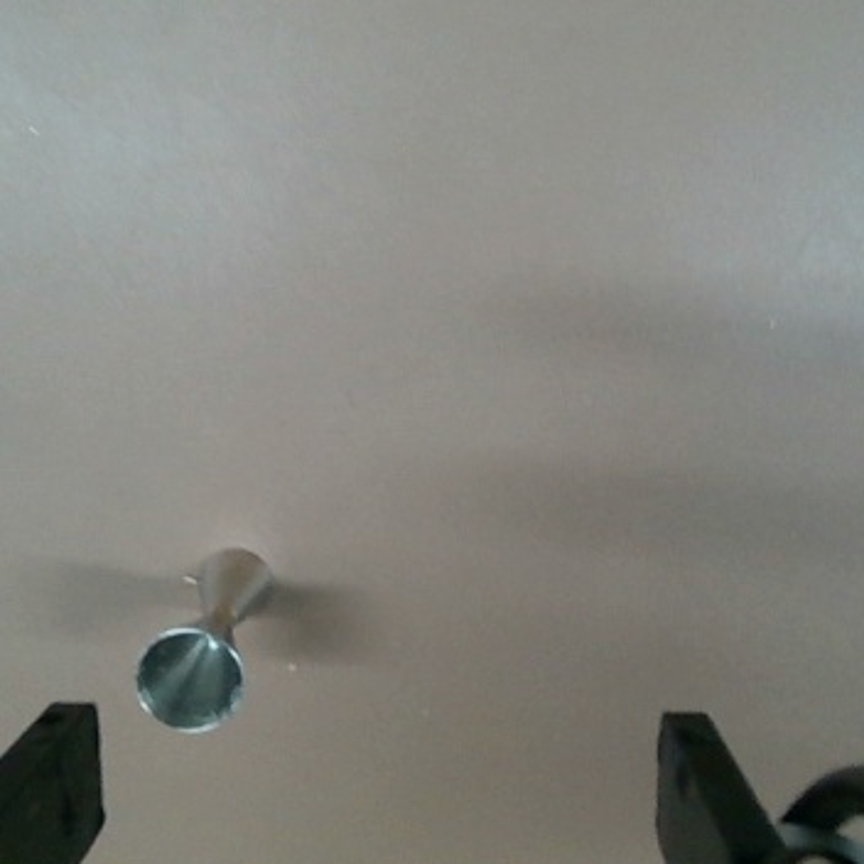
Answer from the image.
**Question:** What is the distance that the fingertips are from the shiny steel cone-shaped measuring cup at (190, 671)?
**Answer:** 29.0 cm

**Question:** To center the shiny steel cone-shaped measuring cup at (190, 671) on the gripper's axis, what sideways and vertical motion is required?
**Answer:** left by 10.3 cm, down by 8.4 cm

